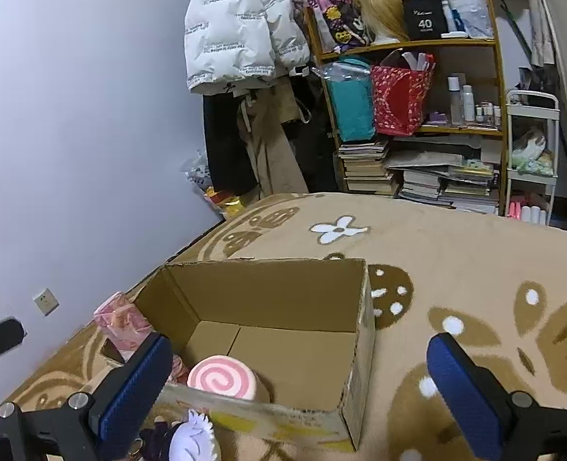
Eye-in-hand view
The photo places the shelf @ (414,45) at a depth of 32.6 inches.
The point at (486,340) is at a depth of 10.2 inches.
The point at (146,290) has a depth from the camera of 12.6 inches.
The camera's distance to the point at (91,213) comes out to 42.1 inches.
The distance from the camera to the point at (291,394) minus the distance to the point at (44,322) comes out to -25.6 inches.
